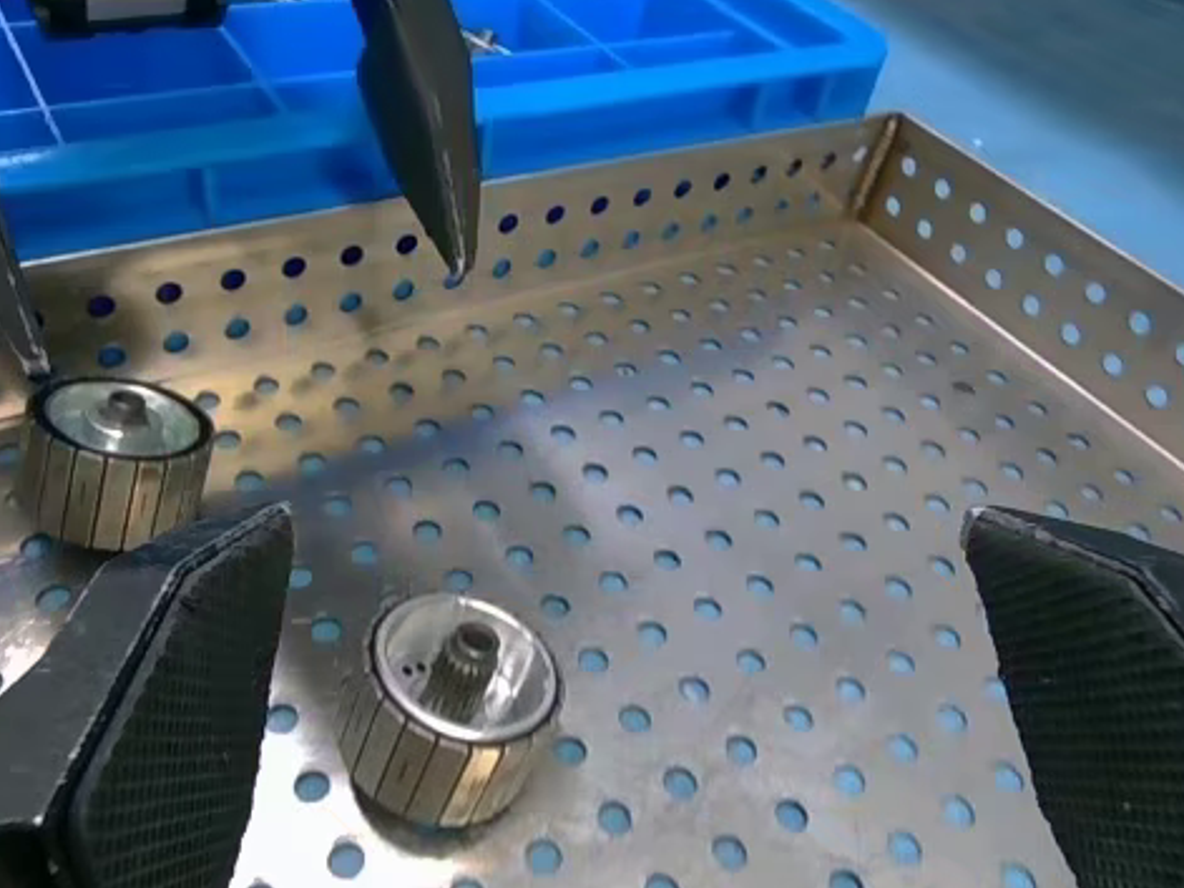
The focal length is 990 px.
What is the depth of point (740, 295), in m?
0.300
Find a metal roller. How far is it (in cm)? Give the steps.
Pixel: (116, 449)
Endpoints: (25, 452), (204, 477)
Span in the image = √((204 - 25)² + (477 - 452)²) = 181 px
Physical span ≈ 3.3 cm
Distance from the camera = focal length · physical span / span in the image = 990 · 3.3 / 181 = 18.0 cm
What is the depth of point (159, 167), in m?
0.203
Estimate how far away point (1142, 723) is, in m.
0.073
